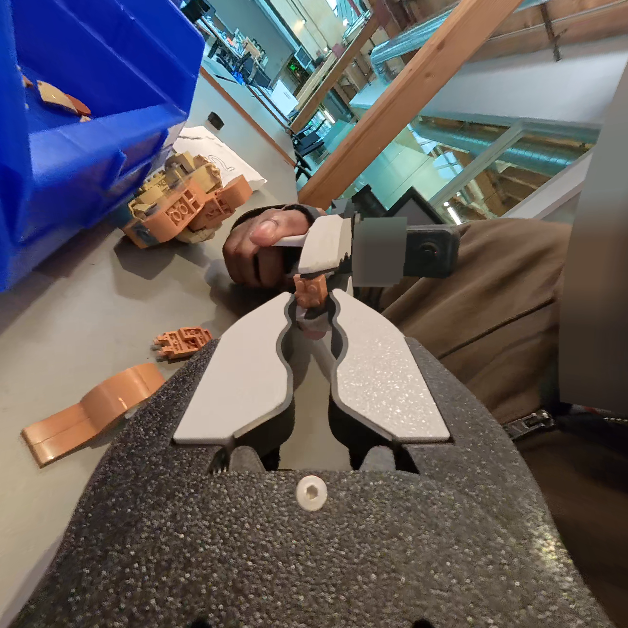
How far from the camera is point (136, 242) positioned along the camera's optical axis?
18.3 cm

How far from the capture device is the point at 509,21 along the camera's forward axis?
3.118 m

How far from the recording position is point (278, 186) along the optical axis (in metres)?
0.990

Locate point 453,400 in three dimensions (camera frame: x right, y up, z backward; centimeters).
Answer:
(3.8, -2.4, -7.2)

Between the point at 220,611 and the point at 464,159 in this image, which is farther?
the point at 464,159

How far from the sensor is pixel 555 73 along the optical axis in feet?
8.078

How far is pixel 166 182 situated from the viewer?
224 millimetres

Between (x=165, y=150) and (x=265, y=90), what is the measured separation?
20.760 feet

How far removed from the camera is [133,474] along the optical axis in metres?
0.056

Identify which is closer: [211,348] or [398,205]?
[211,348]

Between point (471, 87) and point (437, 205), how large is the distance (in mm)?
2050

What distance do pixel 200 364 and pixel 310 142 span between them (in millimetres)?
4947

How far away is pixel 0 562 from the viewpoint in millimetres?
80

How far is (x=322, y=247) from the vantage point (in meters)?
0.134

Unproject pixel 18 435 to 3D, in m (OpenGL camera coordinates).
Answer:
(-0.111, -0.046, -0.099)

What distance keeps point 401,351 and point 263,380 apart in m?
0.046

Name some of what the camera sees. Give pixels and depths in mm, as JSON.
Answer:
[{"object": "blue bin", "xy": [68, 163], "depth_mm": 93}, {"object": "tan-and-orange brick assembly", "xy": [183, 210], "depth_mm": 186}]

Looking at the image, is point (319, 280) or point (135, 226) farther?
point (135, 226)
